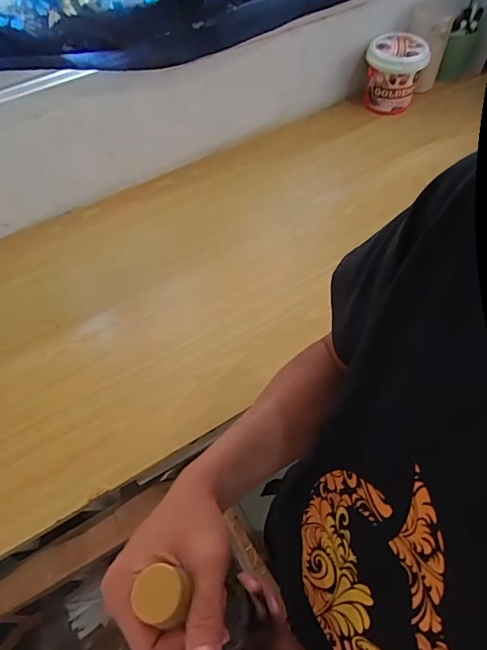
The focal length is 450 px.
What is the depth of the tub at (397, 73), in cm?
100.7
